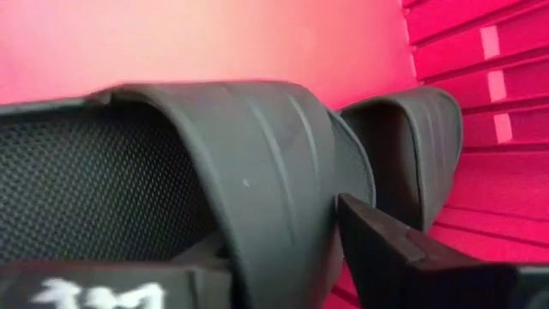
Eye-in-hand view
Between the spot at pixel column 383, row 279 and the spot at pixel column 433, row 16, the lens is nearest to the spot at pixel column 383, row 279.
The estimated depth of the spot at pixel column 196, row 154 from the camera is 68 millimeters.
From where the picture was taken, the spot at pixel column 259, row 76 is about 168 millimeters away.
